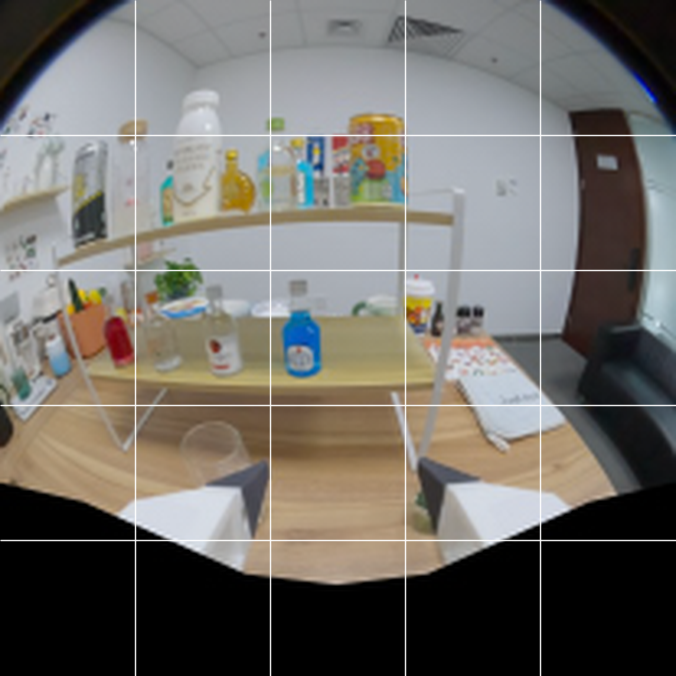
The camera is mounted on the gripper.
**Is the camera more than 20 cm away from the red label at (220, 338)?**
yes

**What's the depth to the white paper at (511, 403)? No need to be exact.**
Measured from the camera, the white paper at (511, 403) is 45 cm away.

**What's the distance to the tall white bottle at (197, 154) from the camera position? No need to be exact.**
Along the camera's viewing axis, the tall white bottle at (197, 154) is 20 cm out.

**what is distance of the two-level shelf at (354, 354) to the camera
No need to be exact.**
The camera sees the two-level shelf at (354, 354) at a depth of 35 cm.

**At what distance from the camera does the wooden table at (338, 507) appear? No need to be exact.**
The camera's distance to the wooden table at (338, 507) comes out to 31 cm.

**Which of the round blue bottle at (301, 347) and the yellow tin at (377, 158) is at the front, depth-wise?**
In the depth comparison of the round blue bottle at (301, 347) and the yellow tin at (377, 158), the closer one is the yellow tin.

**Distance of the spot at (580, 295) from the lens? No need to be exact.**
The spot at (580, 295) is at a depth of 204 cm.

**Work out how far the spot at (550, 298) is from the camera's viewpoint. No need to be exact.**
The distance between the lens and the spot at (550, 298) is 219 cm.

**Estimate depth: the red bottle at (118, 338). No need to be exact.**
Measured from the camera, the red bottle at (118, 338) is 29 cm away.

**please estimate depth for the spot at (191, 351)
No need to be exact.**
The z-distance from the camera to the spot at (191, 351) is 35 cm.

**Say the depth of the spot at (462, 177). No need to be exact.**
The spot at (462, 177) lies at roughly 176 cm from the camera.

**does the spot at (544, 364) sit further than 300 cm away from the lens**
no

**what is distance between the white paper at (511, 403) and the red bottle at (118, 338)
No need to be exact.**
As the crow flies, the white paper at (511, 403) to the red bottle at (118, 338) is 64 cm.

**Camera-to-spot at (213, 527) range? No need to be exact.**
As far as I can tell, the spot at (213, 527) is 6 cm from the camera.

